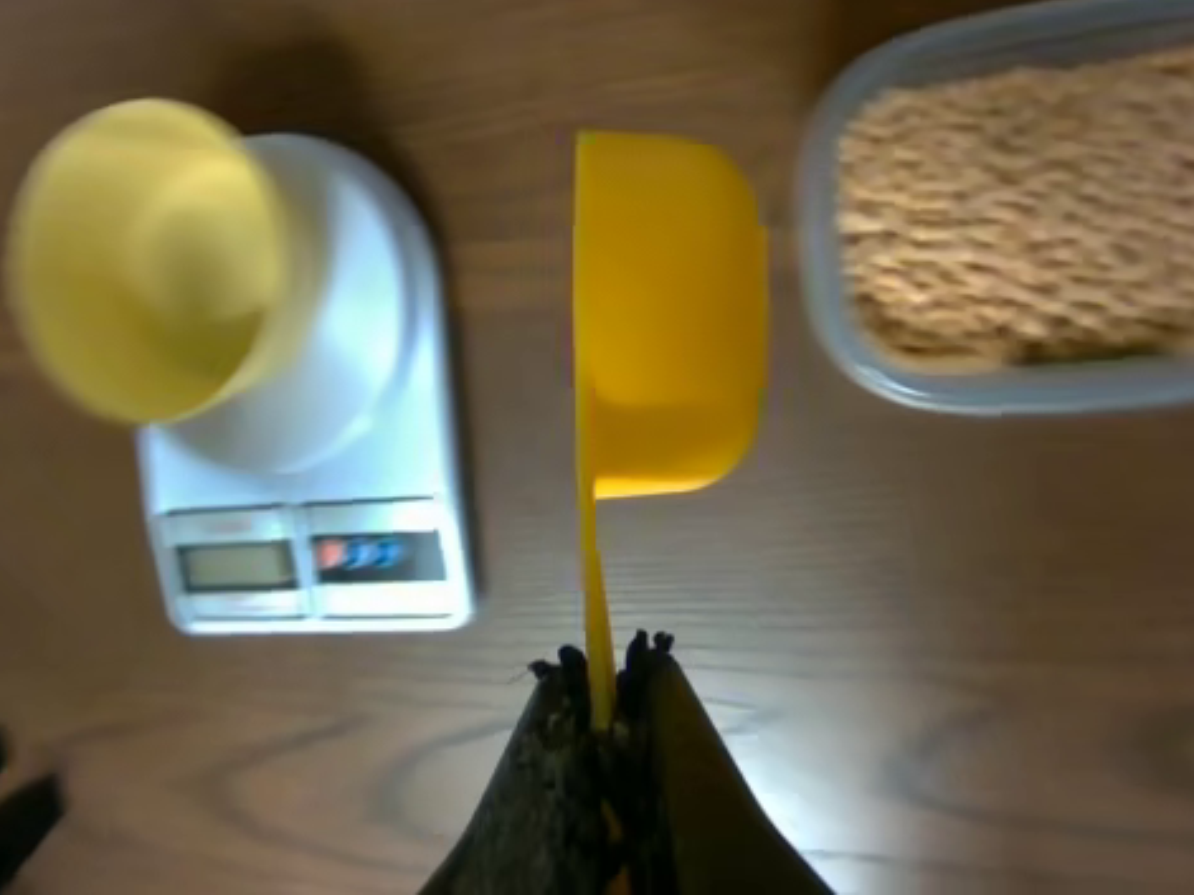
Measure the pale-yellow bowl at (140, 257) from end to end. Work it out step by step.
Physical size ≈ 11.4 cm
Edge pixels: (78, 119), (219, 400)
Size in pixels = √((219 - 78)² + (400 - 119)²) = 314 px
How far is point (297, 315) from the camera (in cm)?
31.7
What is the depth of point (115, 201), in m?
0.334
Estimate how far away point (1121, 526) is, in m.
0.312
